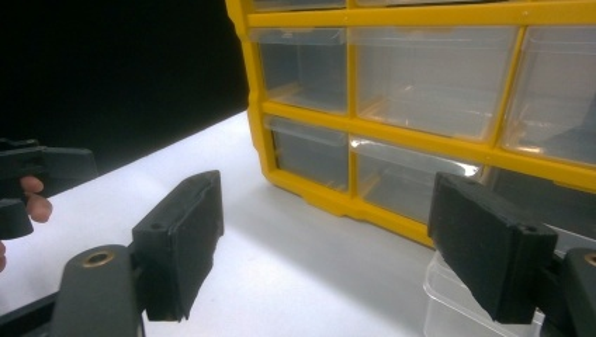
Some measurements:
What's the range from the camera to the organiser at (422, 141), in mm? Roughly 251 mm.
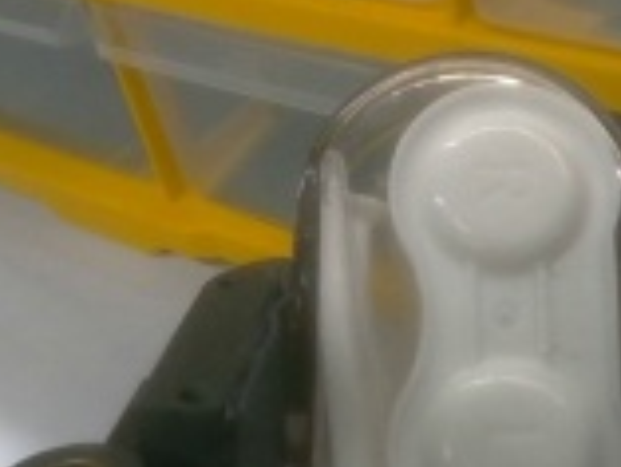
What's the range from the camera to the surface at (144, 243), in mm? Roughly 330 mm.
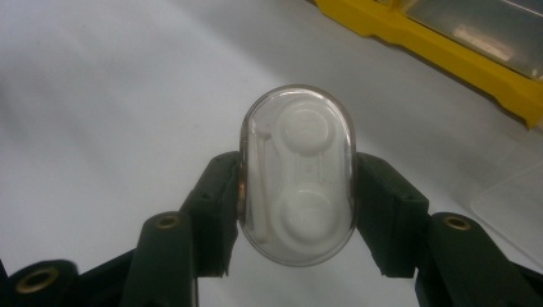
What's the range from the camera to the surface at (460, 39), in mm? Roughly 196 mm.
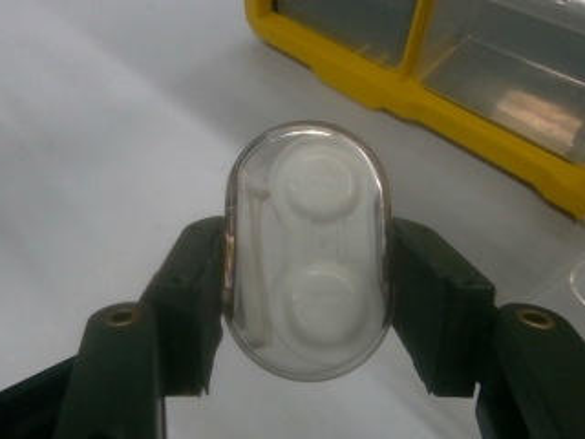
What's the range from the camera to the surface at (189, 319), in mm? Roughly 66 mm.
